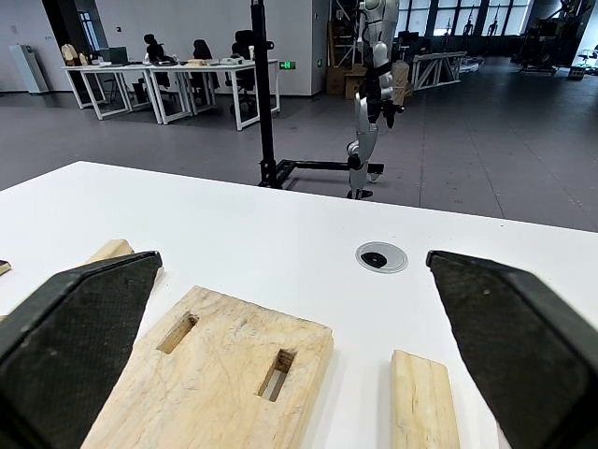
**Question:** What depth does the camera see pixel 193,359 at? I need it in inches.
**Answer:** The depth is 8.1in.

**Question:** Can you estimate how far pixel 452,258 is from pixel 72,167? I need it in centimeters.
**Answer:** 76.1cm

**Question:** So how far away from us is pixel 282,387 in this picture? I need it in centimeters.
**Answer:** The camera is 18.7cm from pixel 282,387.

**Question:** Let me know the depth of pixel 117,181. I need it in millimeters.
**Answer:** Approximately 540mm.

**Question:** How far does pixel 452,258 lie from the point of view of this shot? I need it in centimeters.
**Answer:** It's 8.4cm away.

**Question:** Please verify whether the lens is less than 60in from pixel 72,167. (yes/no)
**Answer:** yes

